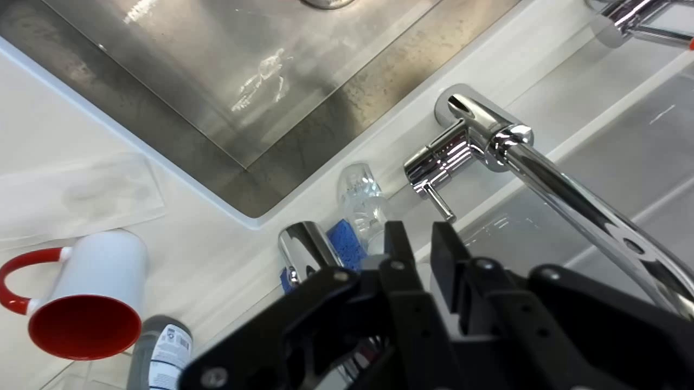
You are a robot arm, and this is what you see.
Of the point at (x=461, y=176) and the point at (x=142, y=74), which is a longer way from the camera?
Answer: the point at (x=142, y=74)
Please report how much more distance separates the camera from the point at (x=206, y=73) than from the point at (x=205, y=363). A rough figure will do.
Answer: 47cm
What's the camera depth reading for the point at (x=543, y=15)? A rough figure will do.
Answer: 44cm
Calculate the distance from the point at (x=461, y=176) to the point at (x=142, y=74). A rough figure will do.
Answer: 43cm
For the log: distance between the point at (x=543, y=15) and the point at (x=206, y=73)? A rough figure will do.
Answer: 43cm
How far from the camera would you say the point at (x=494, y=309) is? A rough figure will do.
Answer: 10cm
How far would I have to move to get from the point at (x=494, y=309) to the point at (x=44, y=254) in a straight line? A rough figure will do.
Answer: 46cm
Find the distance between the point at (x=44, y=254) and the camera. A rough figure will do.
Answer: 40cm
